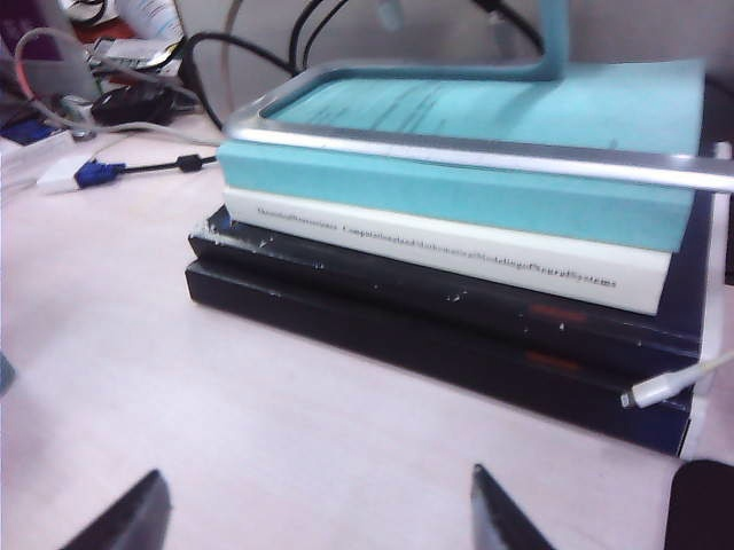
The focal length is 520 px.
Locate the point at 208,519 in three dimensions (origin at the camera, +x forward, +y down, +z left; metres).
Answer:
(0.225, 0.106, 0.071)

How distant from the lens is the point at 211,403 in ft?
0.909

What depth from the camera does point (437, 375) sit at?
10.53 inches

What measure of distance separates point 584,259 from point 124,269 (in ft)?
1.066

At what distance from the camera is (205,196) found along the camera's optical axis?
18.91 inches

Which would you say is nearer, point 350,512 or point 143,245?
point 350,512

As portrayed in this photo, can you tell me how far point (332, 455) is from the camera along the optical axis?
24.3cm

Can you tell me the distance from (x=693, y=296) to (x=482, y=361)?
0.314 feet

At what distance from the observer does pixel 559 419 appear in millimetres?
244

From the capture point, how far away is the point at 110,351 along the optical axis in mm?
321

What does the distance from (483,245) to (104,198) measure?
40.1 cm

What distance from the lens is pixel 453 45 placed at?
419 mm

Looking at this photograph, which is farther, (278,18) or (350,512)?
(278,18)

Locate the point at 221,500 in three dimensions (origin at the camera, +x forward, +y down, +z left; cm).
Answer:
(23.1, 10.0, 6.7)

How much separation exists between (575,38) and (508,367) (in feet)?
0.942

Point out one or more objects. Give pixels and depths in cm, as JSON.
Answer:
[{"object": "books", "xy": [482, 218], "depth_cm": 25.4}]

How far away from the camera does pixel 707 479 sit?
0.209 metres

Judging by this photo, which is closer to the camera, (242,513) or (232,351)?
(242,513)
